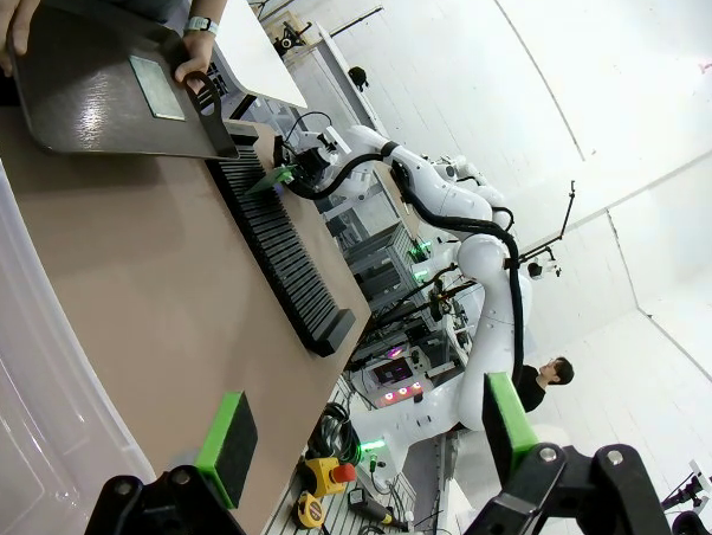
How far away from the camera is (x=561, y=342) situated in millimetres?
4530

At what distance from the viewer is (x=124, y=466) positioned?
10.48 inches

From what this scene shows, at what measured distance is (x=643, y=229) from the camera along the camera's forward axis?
3879 millimetres

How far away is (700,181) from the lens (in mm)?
3485

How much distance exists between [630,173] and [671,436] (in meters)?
2.649

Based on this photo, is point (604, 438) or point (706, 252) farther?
point (706, 252)

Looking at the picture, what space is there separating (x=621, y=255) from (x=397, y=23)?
338.4cm

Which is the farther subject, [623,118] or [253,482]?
[623,118]

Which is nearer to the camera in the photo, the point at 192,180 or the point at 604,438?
the point at 192,180

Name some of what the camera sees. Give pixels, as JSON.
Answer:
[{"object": "clear tub", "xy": [6, 372]}]

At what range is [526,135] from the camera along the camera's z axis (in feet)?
12.852

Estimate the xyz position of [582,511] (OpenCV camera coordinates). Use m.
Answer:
(0.063, 0.068, 0.093)

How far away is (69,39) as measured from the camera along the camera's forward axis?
0.426 metres

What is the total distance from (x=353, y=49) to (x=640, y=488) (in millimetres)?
4570

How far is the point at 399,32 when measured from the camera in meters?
3.852

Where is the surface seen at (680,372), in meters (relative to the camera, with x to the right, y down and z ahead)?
(2.762, 0.885, 2.828)

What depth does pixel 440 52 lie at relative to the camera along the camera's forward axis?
12.573ft

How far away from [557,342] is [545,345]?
14.5 cm
